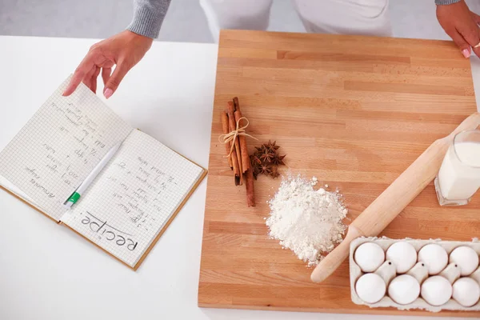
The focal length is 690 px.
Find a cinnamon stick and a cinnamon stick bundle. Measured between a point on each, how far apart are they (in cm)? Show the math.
Cinnamon stick: pixel (236, 141), depth ≈ 114.7 cm
Cinnamon stick bundle: pixel (246, 160), depth ≈ 112.7 cm
Gap in the image plane ≈ 3.5 cm
Depth gap = 114.7 − 112.7 = 2.0 cm
Straight-line distance = √(gap in the image plane² + depth gap²) = √(3.5² + 2.0²) = 4.0 cm
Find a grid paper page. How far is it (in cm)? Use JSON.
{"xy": [134, 198], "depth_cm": 114.7}
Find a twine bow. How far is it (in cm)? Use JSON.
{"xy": [235, 134], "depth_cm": 113.6}
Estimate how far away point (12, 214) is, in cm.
116.2
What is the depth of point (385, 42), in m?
1.24
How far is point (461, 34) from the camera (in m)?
1.24
